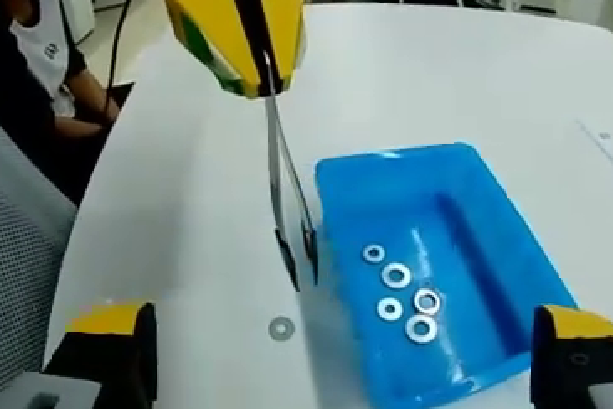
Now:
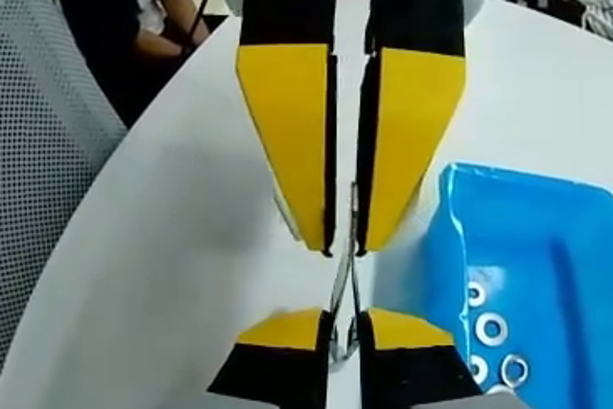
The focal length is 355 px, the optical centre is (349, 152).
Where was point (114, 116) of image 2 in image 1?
[63, 198]
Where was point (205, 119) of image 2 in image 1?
[135, 181]
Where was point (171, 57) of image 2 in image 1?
[92, 135]
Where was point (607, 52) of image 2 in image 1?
[475, 20]
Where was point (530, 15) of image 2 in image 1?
[392, 10]
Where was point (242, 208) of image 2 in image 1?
[181, 240]
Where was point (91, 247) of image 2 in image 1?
[78, 304]
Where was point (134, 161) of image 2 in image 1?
[91, 229]
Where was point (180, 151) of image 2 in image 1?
[123, 211]
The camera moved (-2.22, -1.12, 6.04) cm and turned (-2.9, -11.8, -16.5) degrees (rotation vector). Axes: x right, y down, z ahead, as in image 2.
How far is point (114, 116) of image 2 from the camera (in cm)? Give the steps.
Match in image 1: (63, 198)
Lens distortion: too large to triangulate
Depth ≈ 23.1 cm
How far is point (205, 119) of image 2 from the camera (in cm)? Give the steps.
Match in image 1: (135, 181)
Lens distortion: too large to triangulate
Depth ≈ 25.3 cm
